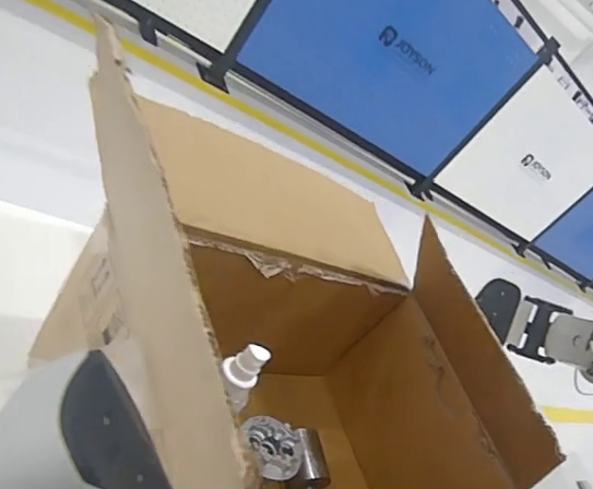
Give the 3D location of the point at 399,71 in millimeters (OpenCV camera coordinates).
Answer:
(522, -860, 2804)

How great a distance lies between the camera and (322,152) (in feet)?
9.37

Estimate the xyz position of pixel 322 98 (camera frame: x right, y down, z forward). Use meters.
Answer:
(0.141, -0.715, 2.823)

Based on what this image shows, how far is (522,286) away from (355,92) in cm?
180.1

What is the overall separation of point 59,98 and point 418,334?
64.09 inches

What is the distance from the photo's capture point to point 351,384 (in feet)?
1.77

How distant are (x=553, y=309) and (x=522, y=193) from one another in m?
3.54

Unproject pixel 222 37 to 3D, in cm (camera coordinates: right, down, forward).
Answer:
(-30.4, -86.1, 250.3)

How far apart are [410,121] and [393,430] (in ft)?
8.96

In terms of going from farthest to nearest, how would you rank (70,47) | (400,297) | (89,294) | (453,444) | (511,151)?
1. (511,151)
2. (70,47)
3. (400,297)
4. (453,444)
5. (89,294)

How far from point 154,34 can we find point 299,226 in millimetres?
2203

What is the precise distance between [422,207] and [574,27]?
4.17m

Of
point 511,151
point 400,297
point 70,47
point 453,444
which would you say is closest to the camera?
point 453,444

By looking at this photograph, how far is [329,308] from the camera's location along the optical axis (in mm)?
476

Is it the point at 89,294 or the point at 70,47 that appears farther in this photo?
the point at 70,47

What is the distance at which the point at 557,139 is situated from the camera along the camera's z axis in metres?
3.35

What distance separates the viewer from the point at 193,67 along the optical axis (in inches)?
100.66

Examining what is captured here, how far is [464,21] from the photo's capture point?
8.809ft

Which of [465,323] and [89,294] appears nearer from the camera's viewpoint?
[89,294]

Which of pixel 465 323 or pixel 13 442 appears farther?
pixel 465 323

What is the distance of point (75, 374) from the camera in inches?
3.84

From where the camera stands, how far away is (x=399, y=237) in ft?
9.03

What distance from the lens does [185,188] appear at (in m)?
0.40
